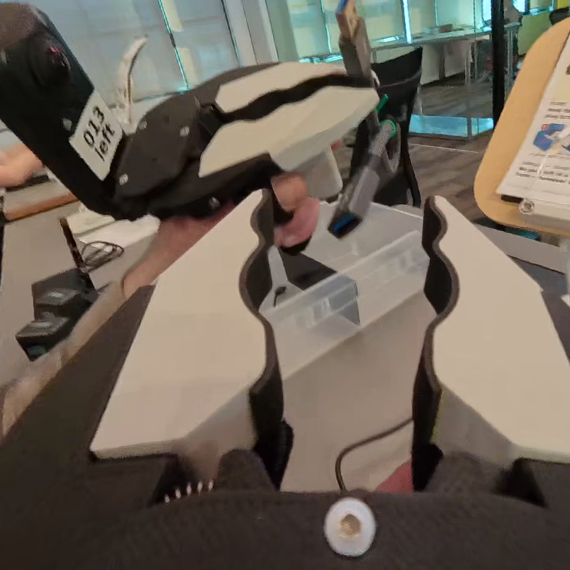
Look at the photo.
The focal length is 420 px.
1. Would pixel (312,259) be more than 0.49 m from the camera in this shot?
yes
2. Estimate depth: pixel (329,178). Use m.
about 0.218 m
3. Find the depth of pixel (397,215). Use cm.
about 59.2 cm
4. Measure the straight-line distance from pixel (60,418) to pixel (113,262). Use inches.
about 43.0 in
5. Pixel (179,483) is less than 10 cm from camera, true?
yes
